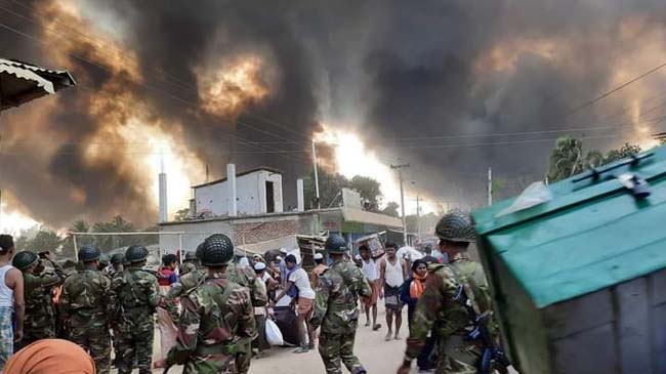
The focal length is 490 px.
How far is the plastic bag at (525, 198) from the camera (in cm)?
172.8
